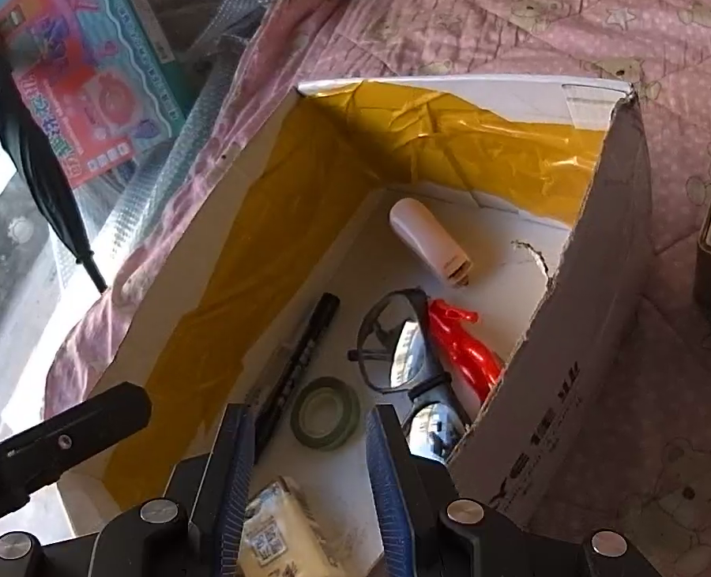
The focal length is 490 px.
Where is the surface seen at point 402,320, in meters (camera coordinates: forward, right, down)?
(0.315, 0.031, 0.020)

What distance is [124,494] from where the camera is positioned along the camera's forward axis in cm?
28.5

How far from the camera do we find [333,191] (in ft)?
1.16

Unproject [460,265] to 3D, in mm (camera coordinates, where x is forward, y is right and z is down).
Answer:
(306, 67, -15)

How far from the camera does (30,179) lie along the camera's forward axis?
1.928 feet

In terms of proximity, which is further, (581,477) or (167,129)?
(167,129)

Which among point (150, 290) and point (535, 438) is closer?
point (535, 438)

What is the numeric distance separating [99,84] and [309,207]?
0.55 metres

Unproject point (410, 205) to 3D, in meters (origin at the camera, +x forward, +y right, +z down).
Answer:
(0.303, 0.035, -0.052)

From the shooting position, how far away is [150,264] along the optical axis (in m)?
0.50

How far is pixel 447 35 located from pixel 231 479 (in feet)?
1.51

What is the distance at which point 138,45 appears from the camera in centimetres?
61.4

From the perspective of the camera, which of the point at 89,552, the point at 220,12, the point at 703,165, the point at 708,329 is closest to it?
the point at 89,552

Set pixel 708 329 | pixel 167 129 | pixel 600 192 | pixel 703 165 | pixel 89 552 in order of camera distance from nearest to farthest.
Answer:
1. pixel 89 552
2. pixel 600 192
3. pixel 708 329
4. pixel 703 165
5. pixel 167 129

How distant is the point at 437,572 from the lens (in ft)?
0.23

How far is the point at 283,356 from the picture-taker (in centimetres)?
35.4

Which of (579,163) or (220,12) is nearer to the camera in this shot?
(579,163)

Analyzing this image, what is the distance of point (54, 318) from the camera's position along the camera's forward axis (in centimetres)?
66.3

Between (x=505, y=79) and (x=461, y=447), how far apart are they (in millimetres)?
160

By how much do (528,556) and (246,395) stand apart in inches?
12.00

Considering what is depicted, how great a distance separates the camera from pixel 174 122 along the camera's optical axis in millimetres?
681

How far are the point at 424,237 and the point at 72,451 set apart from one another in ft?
0.75

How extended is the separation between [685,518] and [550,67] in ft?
1.11
